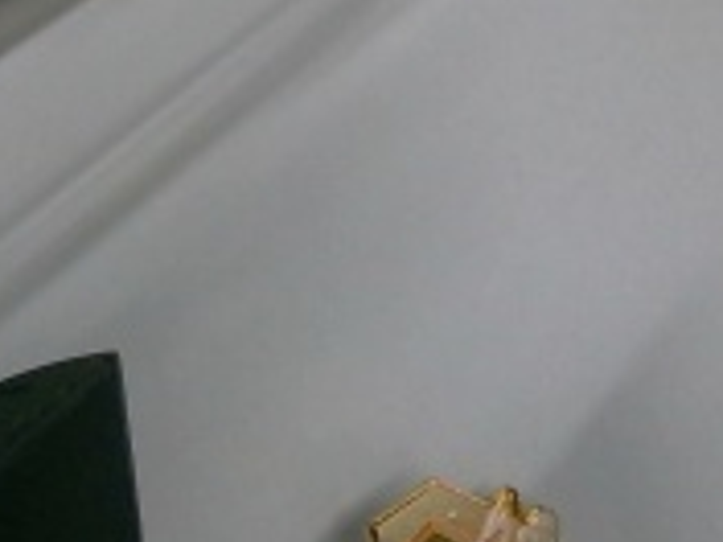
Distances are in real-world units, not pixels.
Tell me the distance between the point at (343,51) and the point at (507,355). Answer: approx. 73 millimeters
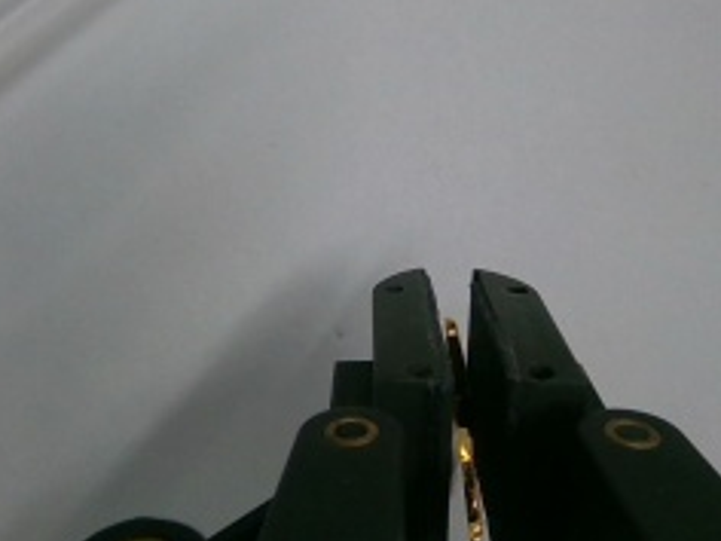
Tell me the distance between the point at (169,96) and the point at (551,7). Answer: approx. 102 millimeters
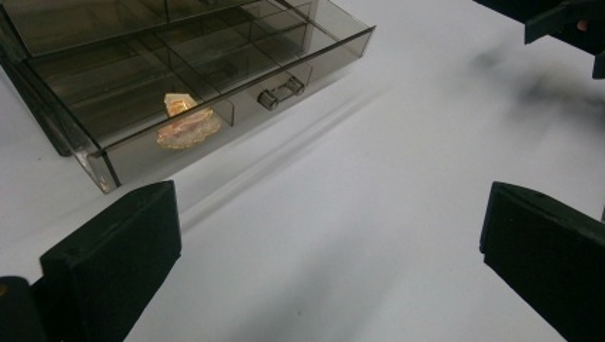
Tell me the distance between the point at (151,76) and the point at (326,301). Answer: approx. 183 millimeters
